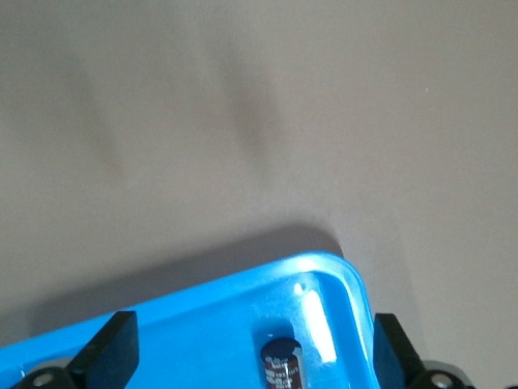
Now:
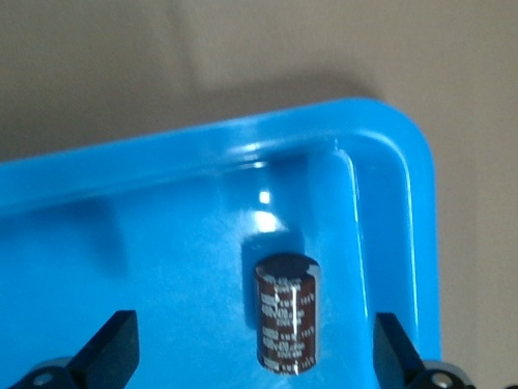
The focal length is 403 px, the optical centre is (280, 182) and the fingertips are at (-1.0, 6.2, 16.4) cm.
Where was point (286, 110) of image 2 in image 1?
[268, 263]
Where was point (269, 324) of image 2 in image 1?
[272, 387]
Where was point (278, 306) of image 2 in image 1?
[275, 377]
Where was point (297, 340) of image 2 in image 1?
out of view
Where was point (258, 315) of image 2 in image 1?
[265, 382]
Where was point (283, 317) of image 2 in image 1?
[279, 383]
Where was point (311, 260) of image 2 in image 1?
[297, 344]
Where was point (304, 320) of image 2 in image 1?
[292, 384]
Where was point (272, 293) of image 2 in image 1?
[271, 368]
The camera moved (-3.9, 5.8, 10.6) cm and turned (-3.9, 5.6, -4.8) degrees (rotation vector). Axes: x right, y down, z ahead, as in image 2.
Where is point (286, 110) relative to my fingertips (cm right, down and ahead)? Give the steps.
Same point in image 1: (268, 263)
Lens distortion: small
With the camera's turn undone = (268, 263) rotated by (3.9, -5.6, 4.8) degrees = (223, 232)
Disparity in y = 232 - 110 = 122 px
Pixels from centre = 232 - 182 = 50 px
Depth = (focal length * move down - pixels from centre * move ahead) / disparity = (403 * 5.8 - 50 * 10.6) / 122 = (2337.4 - 530) / 122 = 1807.4 / 122 = 14.8 cm
Right of the camera = (x - centre x) * depth / focal length = (286 - 280) * 14.8 / 403 = 0.2 cm
Down from the camera = (y - centre y) * depth / focal length = (110 - 182) * 14.8 / 403 = -2.6 cm
From the fingertips = (right, down, depth) - fingertips = (0.2, -2.6, 14.8) - (-1.0, 6.2, 16.4) = (1.2, -8.8, -1.6) cm
Is that point where the fingertips would close? no
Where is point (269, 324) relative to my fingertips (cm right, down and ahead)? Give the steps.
Same point in image 1: (272, 387)
Lens distortion: small
With the camera's turn undone = (272, 387) rotated by (3.9, -5.6, 4.8) degrees = (218, 352)
Disparity in x = 218 - 269 = -51 px
Pixels from centre = 218 - 280 = -62 px
Depth = (focal length * move right - pixels from centre * move ahead) / disparity = (403 * (-3.9) - (-62) * 10.6) / (-51) = (-1571.7 - (-657.2)) / (-51) = -914.5 / (-51) = 17.9 cm
Right of the camera = (x - centre x) * depth / focal length = (269 - 280) * 17.9 / 403 = -0.5 cm
Down from the camera = (y - centre y) * depth / focal length = (324 - 182) * 17.9 / 403 = 6.3 cm
From the fingertips = (right, down, depth) - fingertips = (-0.5, 6.3, 17.9) - (-1.0, 6.2, 16.4) = (0.5, 0.1, 1.5) cm
Is that point where the fingertips would close? maybe
